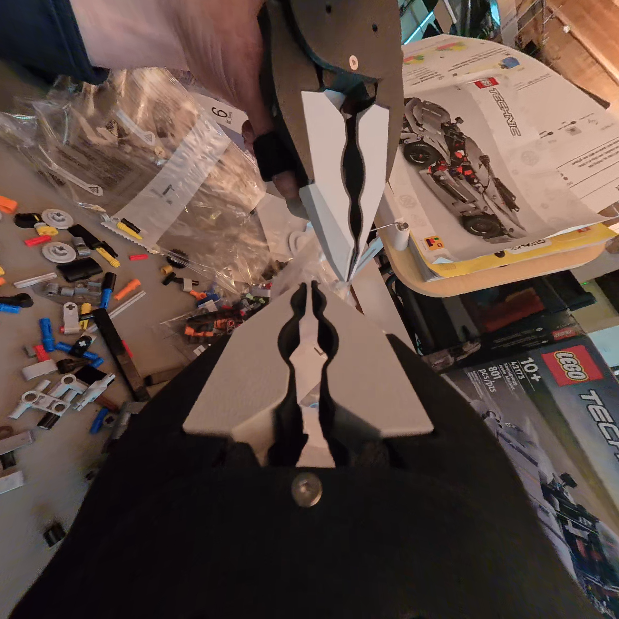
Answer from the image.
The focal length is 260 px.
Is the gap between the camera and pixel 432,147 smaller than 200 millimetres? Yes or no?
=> no
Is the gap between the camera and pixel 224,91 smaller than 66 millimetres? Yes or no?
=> no
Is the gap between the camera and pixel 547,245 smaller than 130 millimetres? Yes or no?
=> no
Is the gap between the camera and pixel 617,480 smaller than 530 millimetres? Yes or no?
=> yes
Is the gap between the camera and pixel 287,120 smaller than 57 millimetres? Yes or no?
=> no
